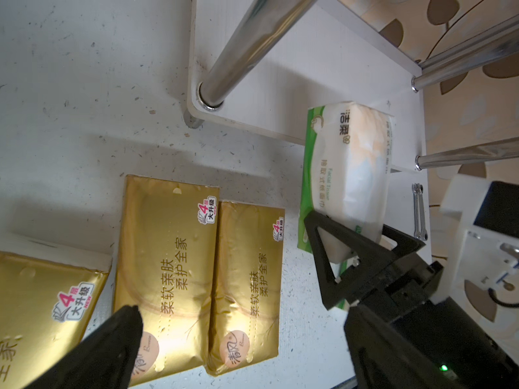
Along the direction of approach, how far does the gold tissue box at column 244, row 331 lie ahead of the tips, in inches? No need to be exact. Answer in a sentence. The remaining forward travel before the fingers are even with the gold tissue box at column 244, row 331 is 3 inches.
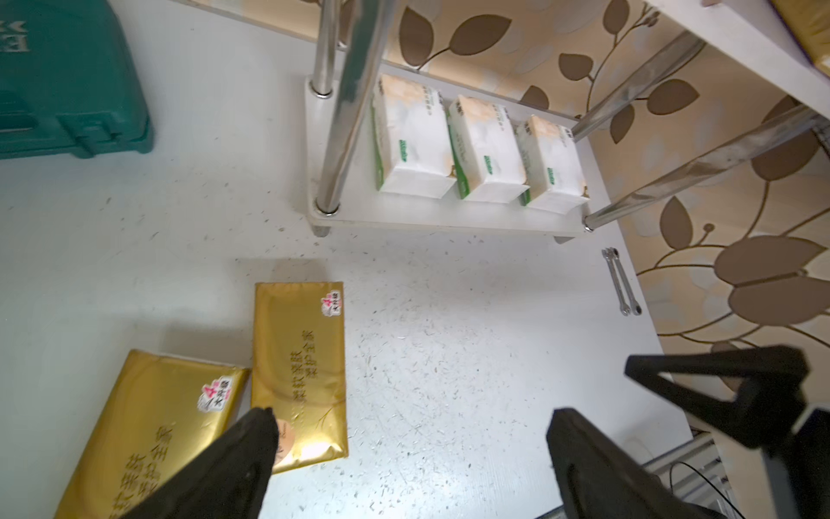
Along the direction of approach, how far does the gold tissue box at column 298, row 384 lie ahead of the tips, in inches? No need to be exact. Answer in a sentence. The remaining forward travel before the fingers are even with the gold tissue box at column 298, row 384 is 5 inches.
